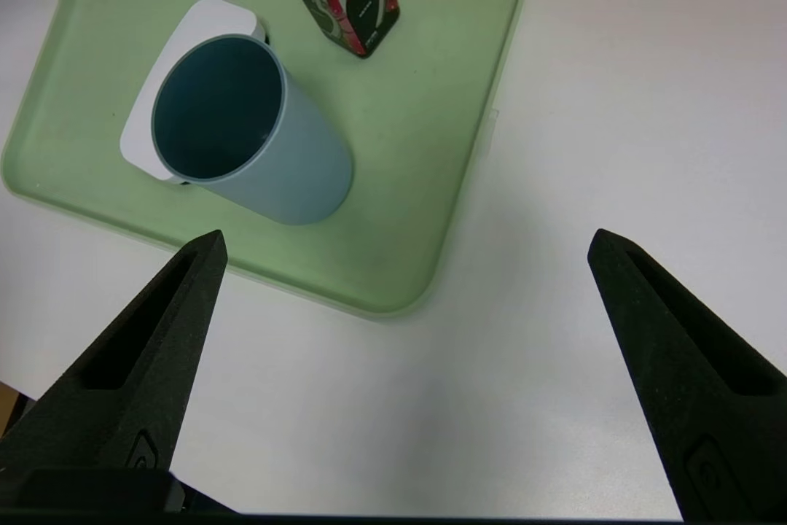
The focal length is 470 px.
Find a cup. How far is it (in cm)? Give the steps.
Position in the image: (210, 122)
Endpoints: (180, 61), (310, 222)
Size in the image = √((310 - 180)² + (222 - 61)²) = 207 px
True size ≈ 11.0 cm
Depth = focal length × true size / size in the image = 470 × 11.0 / 207 = 25.0 cm
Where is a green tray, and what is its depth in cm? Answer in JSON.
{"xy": [401, 99], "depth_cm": 30.1}
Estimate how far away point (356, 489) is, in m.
0.27
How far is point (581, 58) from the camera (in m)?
0.27
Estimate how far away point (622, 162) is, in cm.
25.7
